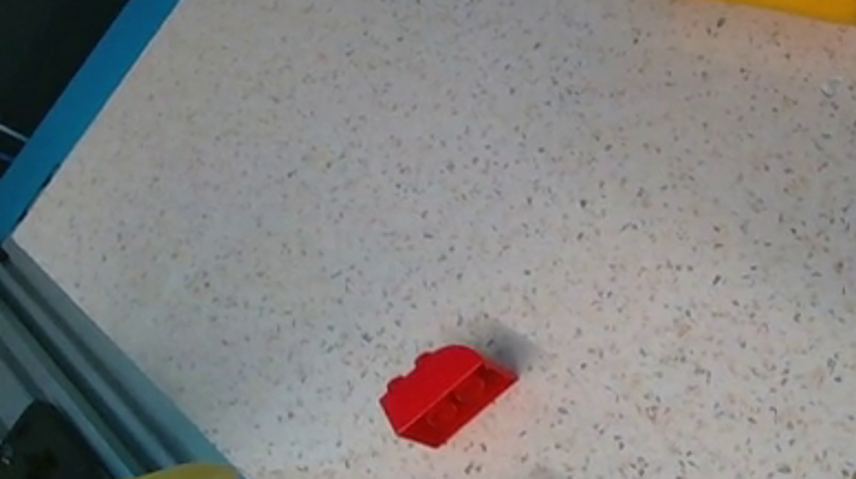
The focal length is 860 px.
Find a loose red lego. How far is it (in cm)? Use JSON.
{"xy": [450, 394], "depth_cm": 34.6}
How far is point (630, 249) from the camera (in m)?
0.370
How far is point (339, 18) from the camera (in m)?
0.524
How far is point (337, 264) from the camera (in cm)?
44.0
